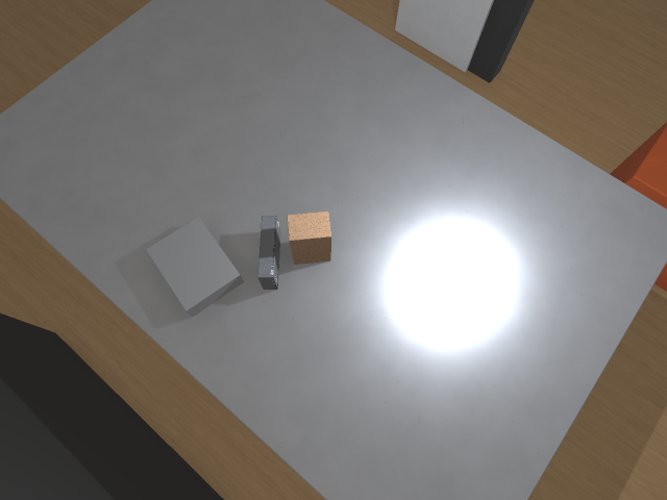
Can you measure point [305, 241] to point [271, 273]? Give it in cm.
8.0 cm
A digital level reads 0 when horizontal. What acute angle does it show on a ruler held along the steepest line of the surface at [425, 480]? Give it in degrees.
0 degrees
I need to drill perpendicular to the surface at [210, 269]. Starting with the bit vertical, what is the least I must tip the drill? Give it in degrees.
0 degrees
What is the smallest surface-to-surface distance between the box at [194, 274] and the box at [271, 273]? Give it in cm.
3.5 cm
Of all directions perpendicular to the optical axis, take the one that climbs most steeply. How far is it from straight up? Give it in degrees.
69 degrees
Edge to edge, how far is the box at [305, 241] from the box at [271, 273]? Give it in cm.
2.2 cm
